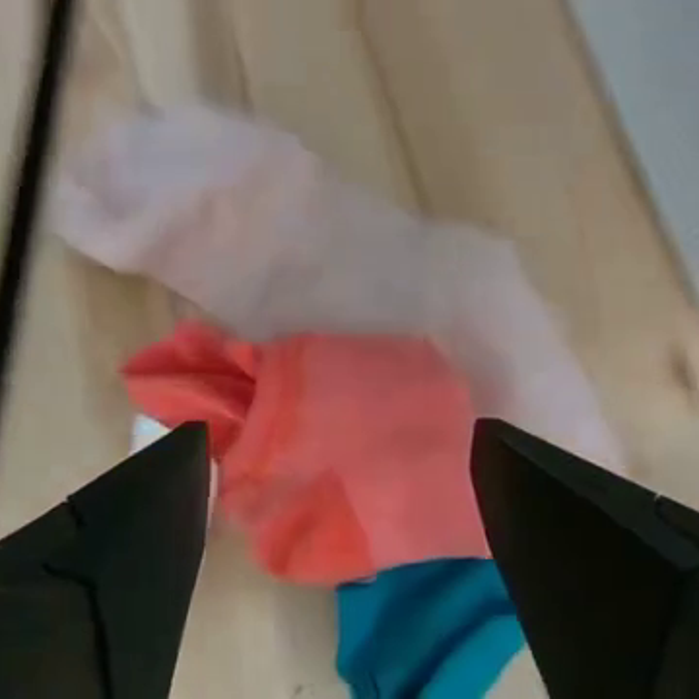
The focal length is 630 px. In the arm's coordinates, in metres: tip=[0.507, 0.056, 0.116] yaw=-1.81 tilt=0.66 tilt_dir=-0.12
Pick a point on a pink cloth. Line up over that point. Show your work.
Pink cloth: pixel (356, 466)
Spot straight below the gripper: (356, 496)
Error right in the image ≈ 0.000 m
Error up in the image ≈ 0.009 m
Image right, in the arm's axes = (cos(yaw), sin(yaw)) = (cos(-1.81), sin(-1.81)) = (-0.237, -0.972)
Image up, in the arm's axes = (-sin(yaw), cos(yaw)) = (0.972, -0.237)
Move = error right × image right + error up × image up = 0.000 × (-0.237, -0.972) + 0.009 × (0.972, -0.237) = (0.009, -0.002) m
Goal = tip + move = (0.507, 0.056) + (0.009, -0.002) = (0.516, 0.054) m
Length of the move = √(0.009² + (-0.002)²) = 0.009 m
Lined up to begin with (within 0.02 m)? 0.009 < 0.02, so yes
